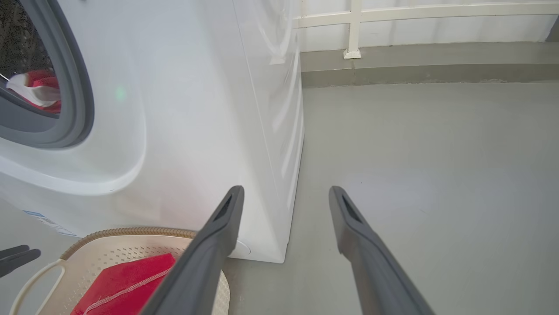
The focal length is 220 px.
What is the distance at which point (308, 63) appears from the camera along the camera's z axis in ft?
2.94

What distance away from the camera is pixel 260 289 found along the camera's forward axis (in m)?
0.38

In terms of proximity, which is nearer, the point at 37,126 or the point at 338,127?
the point at 37,126

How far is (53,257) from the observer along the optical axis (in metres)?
0.50

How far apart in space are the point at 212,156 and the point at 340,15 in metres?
0.86

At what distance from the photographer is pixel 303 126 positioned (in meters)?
0.62

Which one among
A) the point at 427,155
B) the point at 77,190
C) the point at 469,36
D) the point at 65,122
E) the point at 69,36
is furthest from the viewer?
the point at 469,36

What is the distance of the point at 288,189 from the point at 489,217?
15.55 inches

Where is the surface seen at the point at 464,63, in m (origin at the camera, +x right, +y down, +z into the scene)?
(0.664, -0.337, 0.743)

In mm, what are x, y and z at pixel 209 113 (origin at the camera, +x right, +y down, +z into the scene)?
(-55, -34, 170)

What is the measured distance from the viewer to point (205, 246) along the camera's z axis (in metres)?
0.07

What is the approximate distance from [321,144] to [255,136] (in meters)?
0.44

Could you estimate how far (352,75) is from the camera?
82.8 cm

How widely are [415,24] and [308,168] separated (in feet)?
2.86

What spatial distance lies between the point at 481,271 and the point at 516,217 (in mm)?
152

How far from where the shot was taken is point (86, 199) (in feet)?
1.08

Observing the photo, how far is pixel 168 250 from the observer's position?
36.7 cm

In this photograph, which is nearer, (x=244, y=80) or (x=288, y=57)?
(x=244, y=80)

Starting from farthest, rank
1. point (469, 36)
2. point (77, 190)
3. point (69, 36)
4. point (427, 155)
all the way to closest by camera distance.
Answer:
point (469, 36) > point (427, 155) > point (77, 190) > point (69, 36)

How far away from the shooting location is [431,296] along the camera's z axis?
329 millimetres

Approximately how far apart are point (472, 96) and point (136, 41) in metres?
0.92

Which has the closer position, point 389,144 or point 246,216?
point 246,216

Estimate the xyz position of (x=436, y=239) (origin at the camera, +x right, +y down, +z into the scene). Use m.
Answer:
(0.293, 0.152, 0.390)
